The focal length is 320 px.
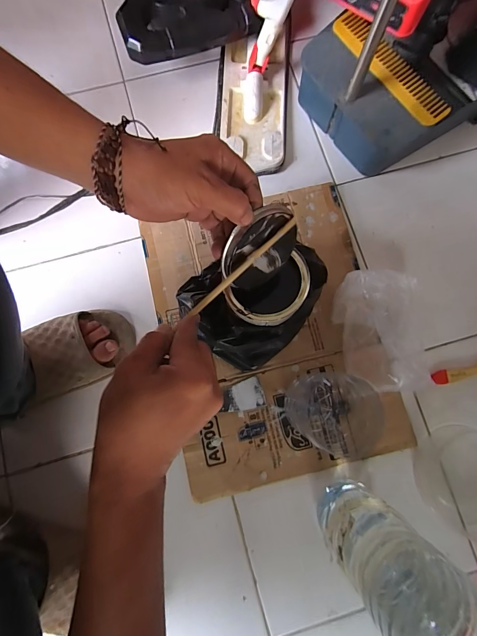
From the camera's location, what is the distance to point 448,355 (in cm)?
49.8

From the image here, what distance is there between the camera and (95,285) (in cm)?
51.3

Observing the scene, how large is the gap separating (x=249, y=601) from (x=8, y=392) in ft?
1.336

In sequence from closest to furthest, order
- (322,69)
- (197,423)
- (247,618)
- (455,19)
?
1. (197,423)
2. (247,618)
3. (322,69)
4. (455,19)

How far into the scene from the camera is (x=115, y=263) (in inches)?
20.47

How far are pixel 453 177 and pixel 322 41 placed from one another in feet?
1.030

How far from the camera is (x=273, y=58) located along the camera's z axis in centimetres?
58.3

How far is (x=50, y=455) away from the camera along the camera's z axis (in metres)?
0.460

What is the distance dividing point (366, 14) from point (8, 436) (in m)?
0.795

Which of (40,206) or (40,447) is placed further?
(40,206)

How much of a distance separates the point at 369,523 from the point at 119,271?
0.474m

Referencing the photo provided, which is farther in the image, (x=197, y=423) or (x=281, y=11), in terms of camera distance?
(x=281, y=11)

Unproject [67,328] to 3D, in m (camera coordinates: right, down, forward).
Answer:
(-0.241, 0.015, 0.455)

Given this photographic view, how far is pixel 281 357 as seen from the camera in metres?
0.484

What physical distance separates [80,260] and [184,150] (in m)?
0.360

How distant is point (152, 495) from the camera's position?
0.661ft

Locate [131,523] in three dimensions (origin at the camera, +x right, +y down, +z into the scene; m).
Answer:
(-0.061, 0.117, 0.183)

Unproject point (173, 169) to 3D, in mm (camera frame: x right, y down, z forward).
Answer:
(-44, -102, 222)

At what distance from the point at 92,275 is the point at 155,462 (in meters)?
0.396

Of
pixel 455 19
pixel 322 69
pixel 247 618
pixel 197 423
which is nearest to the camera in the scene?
pixel 197 423

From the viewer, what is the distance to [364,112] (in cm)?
48.7

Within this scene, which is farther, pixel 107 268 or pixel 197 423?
pixel 107 268

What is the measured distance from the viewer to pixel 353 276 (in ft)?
1.511
